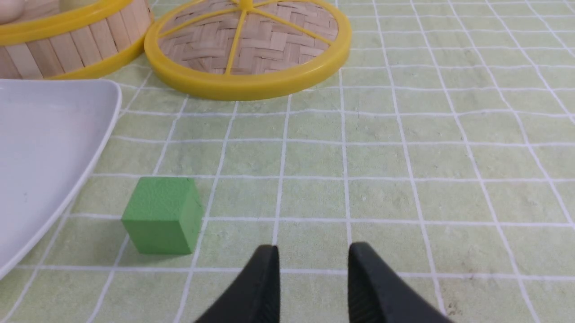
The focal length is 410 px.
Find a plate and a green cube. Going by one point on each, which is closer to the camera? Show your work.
Plate: at (59, 113), depth ~ 35.9 cm
Green cube: at (162, 216), depth ~ 23.6 cm
Depths: 23.6 < 35.9
Closer: green cube
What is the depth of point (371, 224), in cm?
27.1
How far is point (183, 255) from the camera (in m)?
0.26
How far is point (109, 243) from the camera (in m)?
0.27
